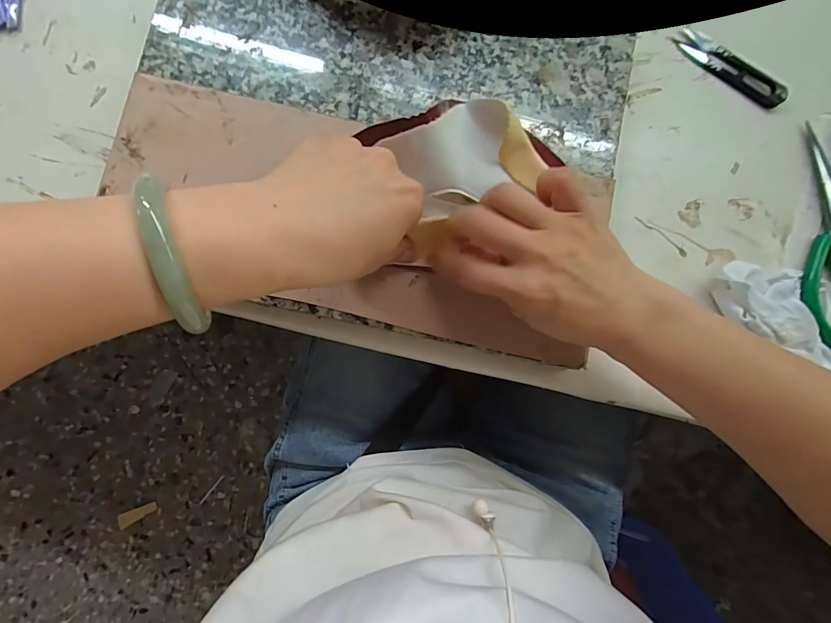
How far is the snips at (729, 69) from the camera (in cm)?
33.8
